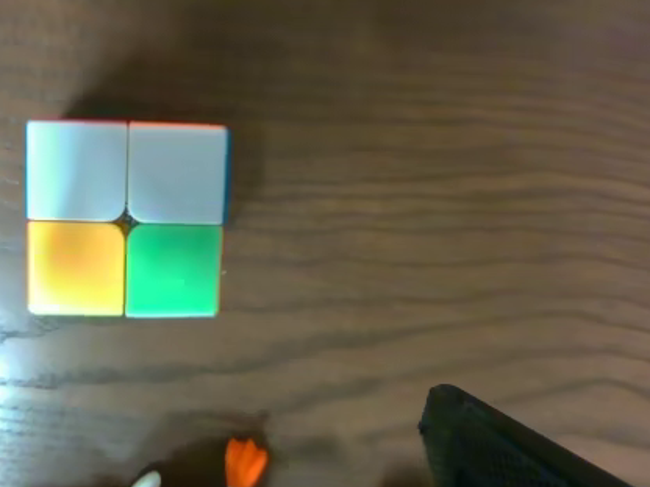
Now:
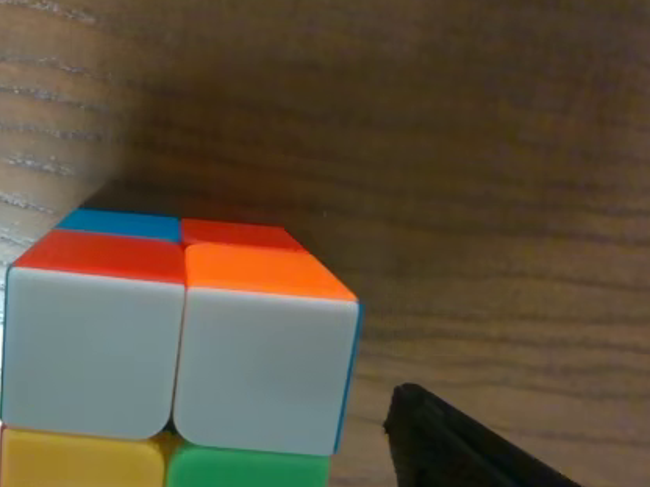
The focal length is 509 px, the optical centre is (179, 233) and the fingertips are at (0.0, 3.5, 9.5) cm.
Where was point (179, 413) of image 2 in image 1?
[130, 204]
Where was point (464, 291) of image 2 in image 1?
[325, 165]
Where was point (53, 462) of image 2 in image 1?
[59, 240]
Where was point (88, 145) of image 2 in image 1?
[60, 79]
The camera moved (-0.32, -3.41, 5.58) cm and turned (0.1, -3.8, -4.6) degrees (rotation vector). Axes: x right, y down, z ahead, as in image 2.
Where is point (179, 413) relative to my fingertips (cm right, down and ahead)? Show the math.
Match in image 1: (130, 204)
Lens distortion: small
With the camera's turn undone = (130, 204) rotated by (-0.1, 3.8, 4.6) degrees = (166, 203)
Parallax in y = 203 − 413 = -210 px
Pixels from centre = 203 − 233 = -30 px
Depth = (focal length × move down − pixels from centre × move ahead) / parallax = (509 × (-3.41) − (-30) × 5.58) / (-210) = (-1735.69 − (-167.4)) / (-210) = -1568.29 / (-210) = 7.5 cm
Right of the camera = (x − centre x) × depth / focal length = (179 − 179) × 7.5 / 509 = 0.0 cm
Down from the camera = (y − centre y) × depth / focal length = (413 − 233) × 7.5 / 509 = 2.7 cm
Offset = (right, down, depth) − fingertips = (0.0, 2.7, 7.5) − (0.0, 3.5, 9.5) = (0.0, -0.8, -2.0) cm
Would the fingertips close on that exact spot? maybe
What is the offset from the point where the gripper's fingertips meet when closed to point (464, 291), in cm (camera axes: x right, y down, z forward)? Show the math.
Match in image 1: (325, 165)
Lens distortion: small
With the camera's turn undone = (325, 165) rotated by (-0.1, 3.8, 4.6) degrees = (367, 178)
Parallax in y = 178 − 291 = -113 px
Pixels from centre = 178 − 233 = -55 px
Depth = (focal length × move down − pixels from centre × move ahead) / parallax = (509 × (-3.41) − (-55) × 5.58) / (-113) = (-1735.69 − (-306.9)) / (-113) = -1428.79 / (-113) = 12.6 cm
Right of the camera = (x − centre x) × depth / focal length = (464 − 179) × 12.6 / 509 = 7.1 cm
Down from the camera = (y − centre y) × depth / focal length = (291 − 233) × 12.6 / 509 = 1.4 cm
Offset = (right, down, depth) − fingertips = (7.1, 1.4, 12.6) − (0.0, 3.5, 9.5) = (7.1, -2.1, 3.1) cm
Would the fingertips close on that exact spot? no
